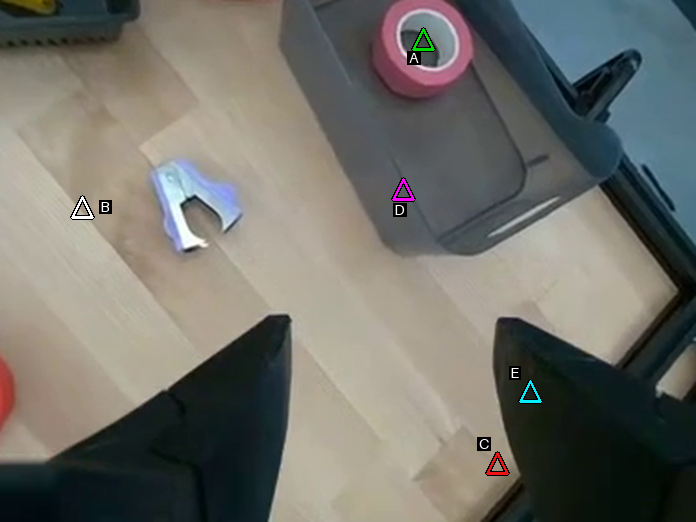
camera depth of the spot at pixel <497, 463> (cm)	39.3
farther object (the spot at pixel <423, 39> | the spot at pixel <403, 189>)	spot at pixel <423, 39>
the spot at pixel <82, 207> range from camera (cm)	34.0
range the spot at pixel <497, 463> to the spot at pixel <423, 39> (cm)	28.7
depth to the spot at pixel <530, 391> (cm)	9.1
